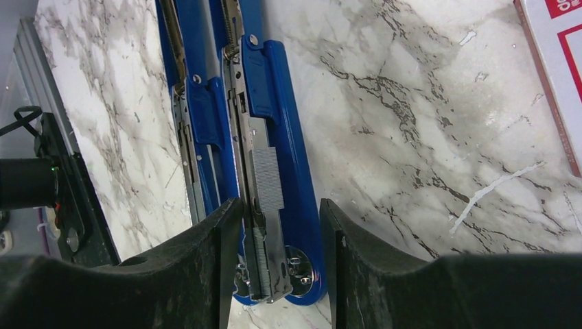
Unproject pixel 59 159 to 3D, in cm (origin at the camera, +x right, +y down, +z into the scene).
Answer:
(-30.2, -0.9, 38.1)

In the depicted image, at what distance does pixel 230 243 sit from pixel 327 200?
47mm

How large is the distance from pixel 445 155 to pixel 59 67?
47.8cm

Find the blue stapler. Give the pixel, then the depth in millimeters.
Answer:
(285, 103), 166 millimeters

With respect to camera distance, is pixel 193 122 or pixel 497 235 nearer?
pixel 497 235

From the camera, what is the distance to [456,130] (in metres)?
0.125

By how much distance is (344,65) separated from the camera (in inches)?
6.02

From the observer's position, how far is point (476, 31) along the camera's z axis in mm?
119

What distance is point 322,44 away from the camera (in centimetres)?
16.0

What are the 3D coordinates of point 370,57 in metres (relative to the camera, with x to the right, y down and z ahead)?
(0.038, -0.053, 0.145)

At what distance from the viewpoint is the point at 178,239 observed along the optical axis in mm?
92

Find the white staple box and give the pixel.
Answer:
[557, 62]

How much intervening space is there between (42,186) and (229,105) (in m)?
0.346

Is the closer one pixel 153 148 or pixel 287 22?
pixel 287 22

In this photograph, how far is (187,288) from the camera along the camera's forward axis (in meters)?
0.069

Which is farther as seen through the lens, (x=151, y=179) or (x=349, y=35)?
(x=151, y=179)

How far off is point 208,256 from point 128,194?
25.1 cm

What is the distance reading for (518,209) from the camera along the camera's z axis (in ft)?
0.373

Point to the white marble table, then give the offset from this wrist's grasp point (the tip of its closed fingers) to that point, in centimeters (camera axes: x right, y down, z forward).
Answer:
(425, 172), offset (6.5, -1.6, -1.7)

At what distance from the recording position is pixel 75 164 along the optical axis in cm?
37.8
